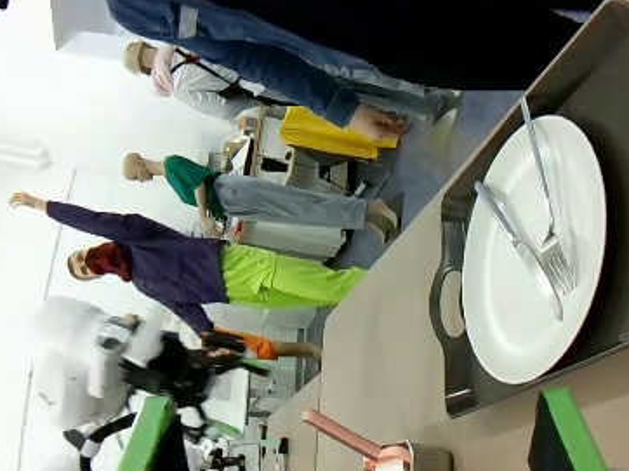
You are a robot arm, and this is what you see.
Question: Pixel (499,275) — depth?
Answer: Around 25.1 in.

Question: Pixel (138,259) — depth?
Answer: Around 116.0 in.

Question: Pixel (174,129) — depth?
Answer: Around 195.1 in.

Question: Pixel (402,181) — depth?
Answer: Around 142.1 in.

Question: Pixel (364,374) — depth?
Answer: Around 42.8 in.

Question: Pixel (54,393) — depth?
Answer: Around 29.4 in.

